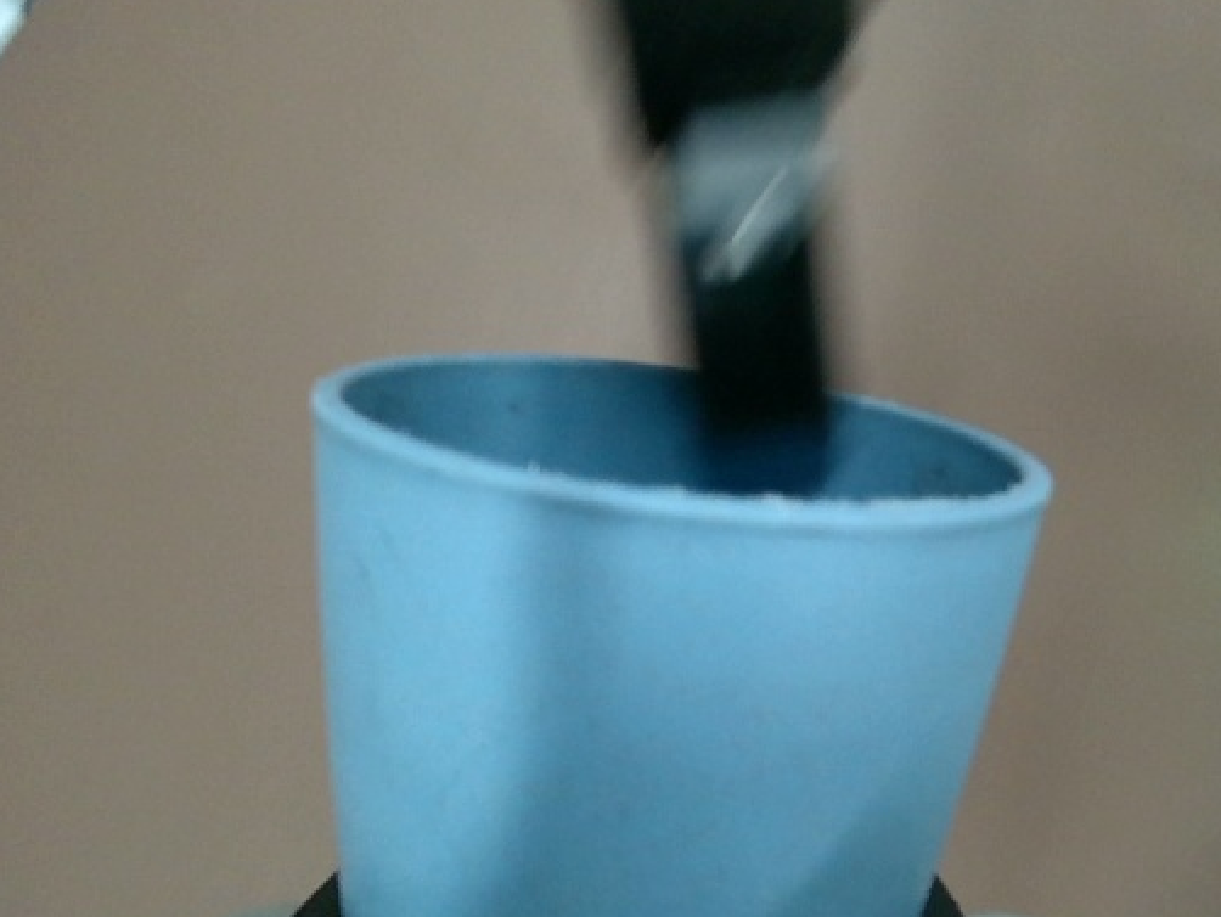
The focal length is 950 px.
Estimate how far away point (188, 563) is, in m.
0.556
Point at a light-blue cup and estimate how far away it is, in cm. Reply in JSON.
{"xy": [655, 718], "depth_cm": 7.8}
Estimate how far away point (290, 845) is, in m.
0.524
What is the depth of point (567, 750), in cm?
8.0
